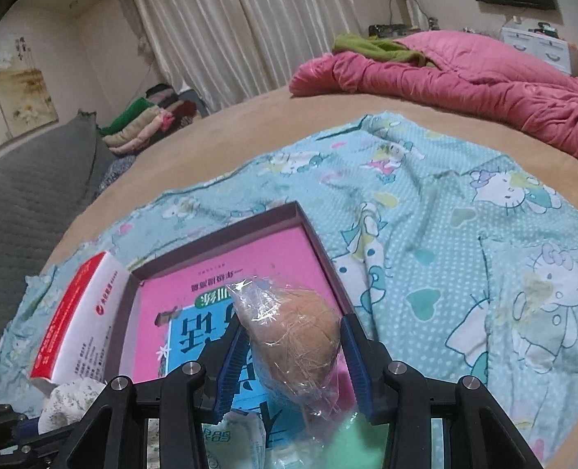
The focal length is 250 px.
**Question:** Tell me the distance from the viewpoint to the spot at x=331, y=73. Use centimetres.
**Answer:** Roughly 75.9 centimetres from the viewpoint.

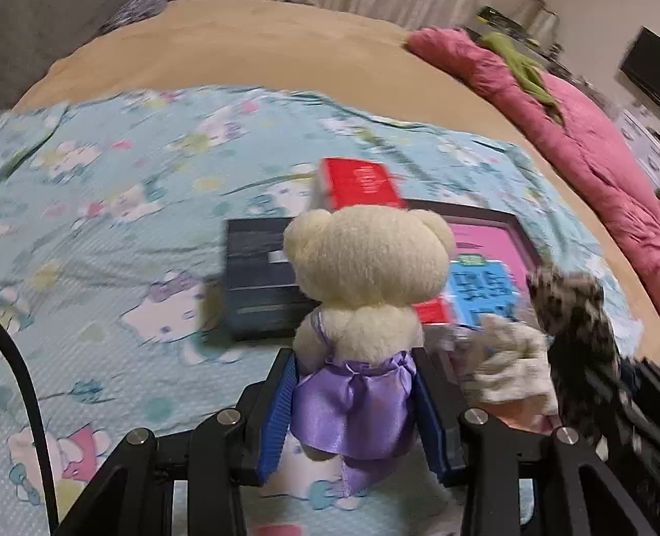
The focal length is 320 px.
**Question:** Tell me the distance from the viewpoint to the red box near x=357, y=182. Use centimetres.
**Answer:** Roughly 26.4 centimetres from the viewpoint.

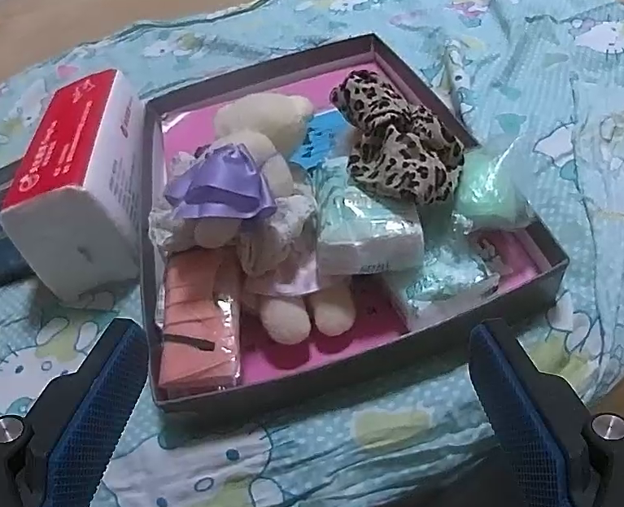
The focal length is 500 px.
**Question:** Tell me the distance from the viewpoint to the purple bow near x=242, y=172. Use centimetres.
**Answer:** Roughly 23.8 centimetres from the viewpoint.

